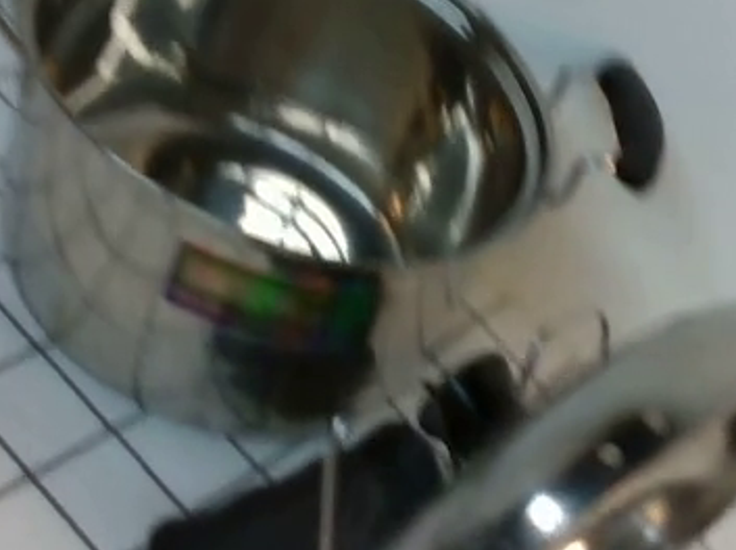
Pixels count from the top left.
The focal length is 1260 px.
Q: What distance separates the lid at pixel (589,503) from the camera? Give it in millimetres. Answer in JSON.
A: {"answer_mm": 316}
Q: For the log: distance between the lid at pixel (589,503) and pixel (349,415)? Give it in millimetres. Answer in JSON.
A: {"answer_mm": 259}
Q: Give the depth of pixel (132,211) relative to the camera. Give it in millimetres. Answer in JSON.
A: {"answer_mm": 464}
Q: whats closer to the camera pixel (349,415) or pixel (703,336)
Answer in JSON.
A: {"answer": "pixel (703,336)"}
